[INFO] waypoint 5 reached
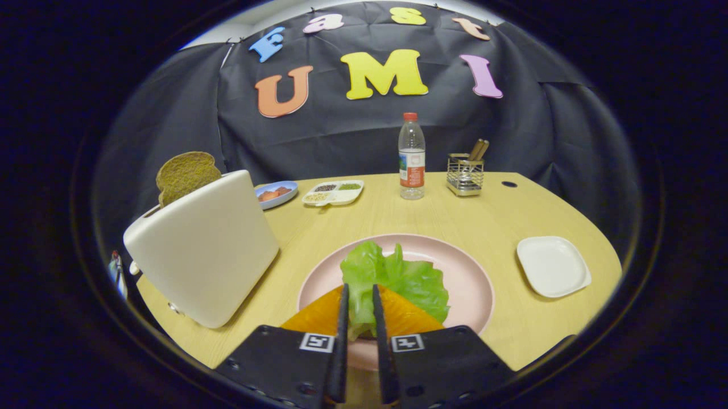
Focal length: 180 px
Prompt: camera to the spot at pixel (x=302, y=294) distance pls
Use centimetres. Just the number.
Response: 16.6

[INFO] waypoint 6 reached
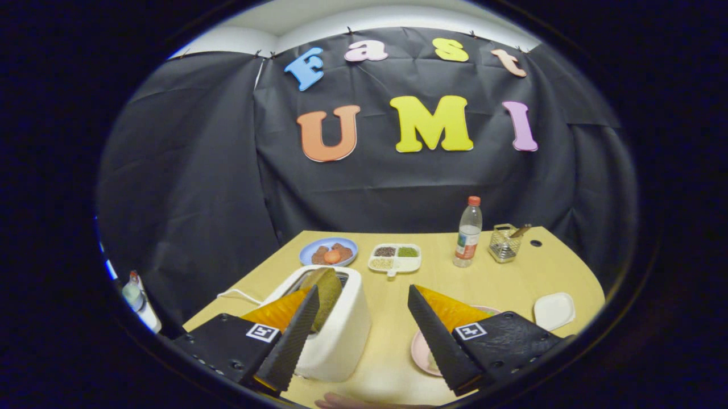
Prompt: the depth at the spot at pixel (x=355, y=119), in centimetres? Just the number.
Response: 74.5

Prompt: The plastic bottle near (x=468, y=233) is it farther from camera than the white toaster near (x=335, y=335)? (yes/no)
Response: Yes

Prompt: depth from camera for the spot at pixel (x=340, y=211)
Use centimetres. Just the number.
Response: 86.1

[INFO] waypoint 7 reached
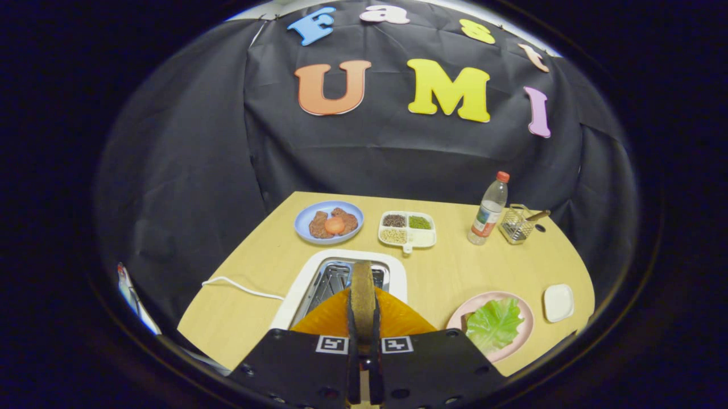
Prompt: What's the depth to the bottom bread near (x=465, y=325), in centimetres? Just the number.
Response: 21.9

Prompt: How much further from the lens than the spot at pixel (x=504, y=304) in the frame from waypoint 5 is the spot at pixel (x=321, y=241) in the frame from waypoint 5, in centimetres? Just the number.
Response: 17.7

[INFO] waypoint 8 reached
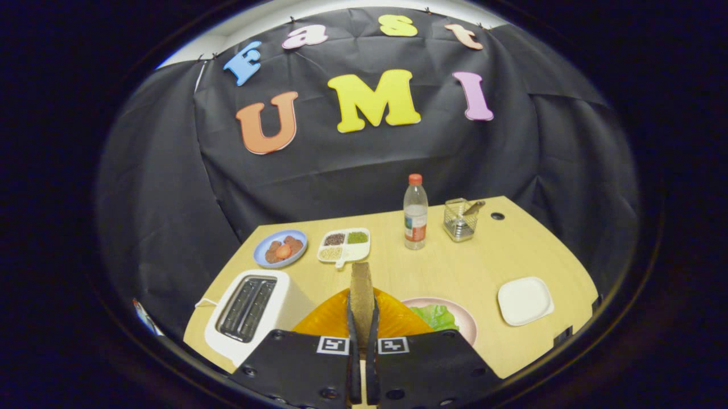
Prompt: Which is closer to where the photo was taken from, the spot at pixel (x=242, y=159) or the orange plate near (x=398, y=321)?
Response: orange plate near (x=398, y=321)

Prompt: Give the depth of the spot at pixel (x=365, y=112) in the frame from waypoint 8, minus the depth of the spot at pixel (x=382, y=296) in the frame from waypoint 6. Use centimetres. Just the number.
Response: 26.4

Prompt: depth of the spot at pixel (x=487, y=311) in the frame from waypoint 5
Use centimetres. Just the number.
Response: 12.3

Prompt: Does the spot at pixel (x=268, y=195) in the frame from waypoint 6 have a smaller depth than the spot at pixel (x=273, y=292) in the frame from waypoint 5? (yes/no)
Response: No

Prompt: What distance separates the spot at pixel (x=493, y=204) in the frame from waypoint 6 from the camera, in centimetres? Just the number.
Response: 72.8

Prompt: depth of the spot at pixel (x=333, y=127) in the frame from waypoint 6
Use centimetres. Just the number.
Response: 76.6

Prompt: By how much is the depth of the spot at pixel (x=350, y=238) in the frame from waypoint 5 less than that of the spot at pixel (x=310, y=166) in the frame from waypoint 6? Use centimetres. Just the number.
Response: 51.4

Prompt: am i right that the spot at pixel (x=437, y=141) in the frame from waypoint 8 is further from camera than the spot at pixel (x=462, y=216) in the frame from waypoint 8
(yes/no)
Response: Yes

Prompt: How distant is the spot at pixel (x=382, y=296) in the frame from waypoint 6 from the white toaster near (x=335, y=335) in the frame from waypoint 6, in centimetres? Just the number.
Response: 28.1

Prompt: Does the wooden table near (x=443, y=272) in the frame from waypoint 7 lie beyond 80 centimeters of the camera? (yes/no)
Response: No

